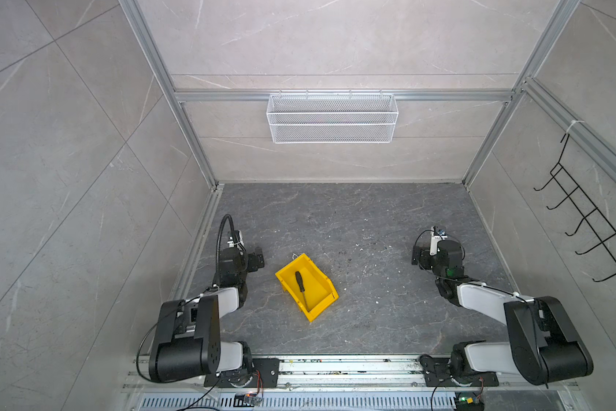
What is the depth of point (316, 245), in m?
1.023
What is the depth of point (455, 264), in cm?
71.1
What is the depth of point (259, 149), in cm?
113.6
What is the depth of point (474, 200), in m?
1.239
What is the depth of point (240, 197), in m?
1.174
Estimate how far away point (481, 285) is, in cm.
61.1
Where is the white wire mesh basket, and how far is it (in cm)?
(297, 121), 90.4 cm
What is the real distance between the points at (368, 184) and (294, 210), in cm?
36.1
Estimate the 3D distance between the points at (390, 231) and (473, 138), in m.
0.521
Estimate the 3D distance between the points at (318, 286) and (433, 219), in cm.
55.1
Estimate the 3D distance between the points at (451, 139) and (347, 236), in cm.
59.3
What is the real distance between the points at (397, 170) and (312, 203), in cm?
42.3
